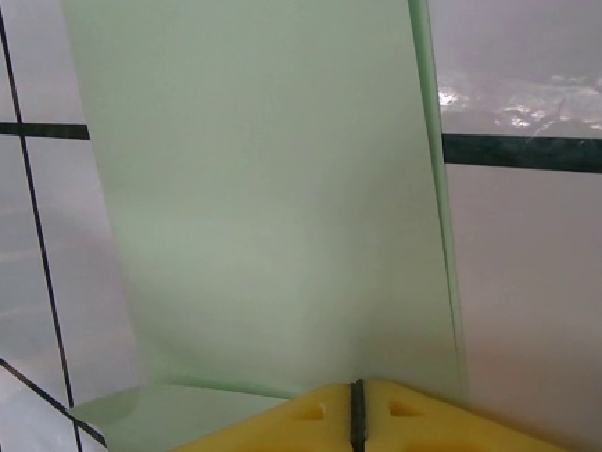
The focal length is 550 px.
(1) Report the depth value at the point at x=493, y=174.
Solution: 6.9 cm
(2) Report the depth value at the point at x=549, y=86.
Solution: 6.1 cm
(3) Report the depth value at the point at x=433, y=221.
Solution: 7.7 cm
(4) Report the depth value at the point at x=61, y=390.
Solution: 20.2 cm
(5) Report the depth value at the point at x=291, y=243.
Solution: 9.8 cm
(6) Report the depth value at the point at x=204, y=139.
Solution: 10.9 cm
